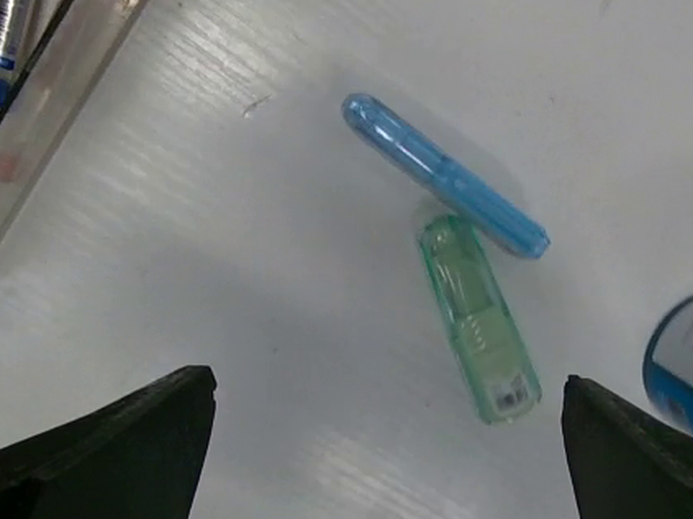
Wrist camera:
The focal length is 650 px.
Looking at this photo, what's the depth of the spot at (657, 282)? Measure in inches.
9.9 in.

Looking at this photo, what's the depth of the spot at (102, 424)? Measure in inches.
4.3 in.

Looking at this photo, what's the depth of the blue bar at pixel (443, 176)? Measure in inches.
8.5 in.

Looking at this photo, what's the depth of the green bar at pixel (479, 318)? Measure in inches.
9.3 in.

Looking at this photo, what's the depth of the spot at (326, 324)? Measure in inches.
9.6 in.

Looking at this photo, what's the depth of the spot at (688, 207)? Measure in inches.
9.7 in.

